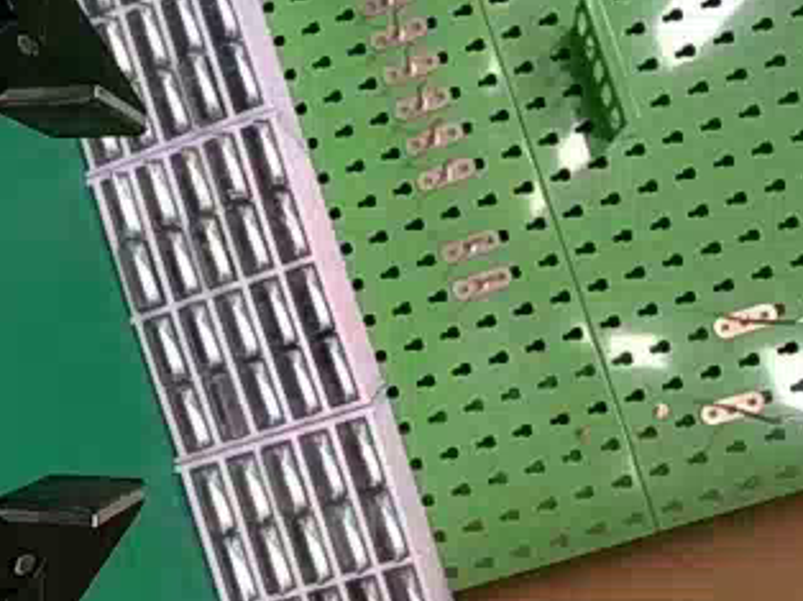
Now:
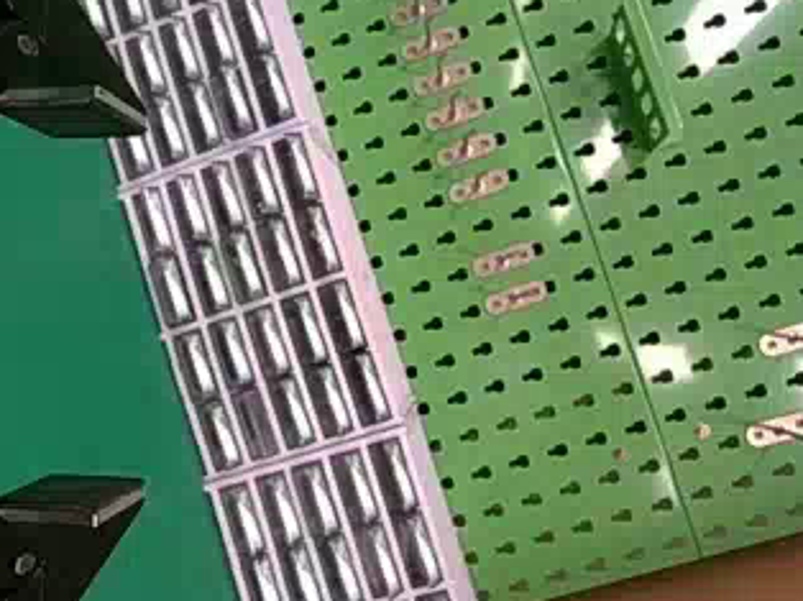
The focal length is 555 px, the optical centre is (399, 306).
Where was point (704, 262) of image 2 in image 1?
[662, 248]
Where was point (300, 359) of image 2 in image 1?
[270, 342]
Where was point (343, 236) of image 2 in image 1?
[312, 222]
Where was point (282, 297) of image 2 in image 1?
[251, 282]
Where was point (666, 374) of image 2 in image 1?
[626, 356]
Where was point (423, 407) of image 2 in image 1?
[392, 391]
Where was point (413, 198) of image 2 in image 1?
[382, 185]
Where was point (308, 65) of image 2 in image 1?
[278, 53]
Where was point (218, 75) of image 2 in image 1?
[186, 61]
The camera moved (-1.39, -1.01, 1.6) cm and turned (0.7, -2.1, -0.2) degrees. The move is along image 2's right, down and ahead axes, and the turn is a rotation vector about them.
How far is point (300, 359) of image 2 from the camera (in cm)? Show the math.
Same point in image 1: (270, 342)
Lens distortion: small
Corrected for the turn = (270, 342) rotated by (-0.7, 2.1, 0.2) degrees = (291, 348)
Shift in y = 348 − 359 = -11 px
Pixels from centre = 348 − 306 = 42 px
Depth = (focal length × move down − pixels from centre × move ahead) / shift = (555 × (-1.01) − 42 × 1.6) / (-11) = (-560.55 − 67.2) / (-11) = -627.75 / (-11) = 57.1 cm
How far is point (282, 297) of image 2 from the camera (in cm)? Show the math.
Same point in image 1: (251, 282)
Lens distortion: small
Corrected for the turn = (251, 282) rotated by (-0.7, 2.1, 0.2) degrees = (273, 289)
Shift in x = 273 − 282 = -9 px, too small to triangulate
Estimated depth ≈ 57.8 cm
